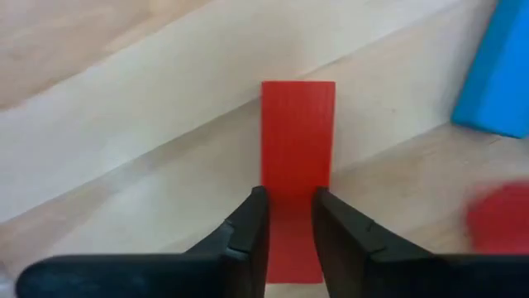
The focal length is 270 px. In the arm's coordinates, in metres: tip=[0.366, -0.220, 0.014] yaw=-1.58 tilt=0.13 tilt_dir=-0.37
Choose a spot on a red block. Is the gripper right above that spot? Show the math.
Red block: at (298, 141)
Spot straight below the gripper: (291, 198)
Error right in the image: about 0.002 m
Error up in the image: about 0.024 m
Image right, in the arm's axes = (cos(yaw), sin(yaw)) = (cos(-1.58), sin(-1.58)) = (-0.009, -1.000)
Image up, in the arm's axes = (-sin(yaw), cos(yaw)) = (1.000, -0.009)
Move = error right * image right + error up * image up = 0.002 * (-0.009, -1.000) + 0.024 * (1.000, -0.009) = (0.024, -0.002) m
Target = tip + move = (0.366, -0.220) + (0.024, -0.002) = (0.390, -0.222) m
Distance to move = sqrt(0.024^2 + (-0.002)^2) = 0.024 m
Lined up (within 0.02 m)? 0.024 >= 0.02, so no
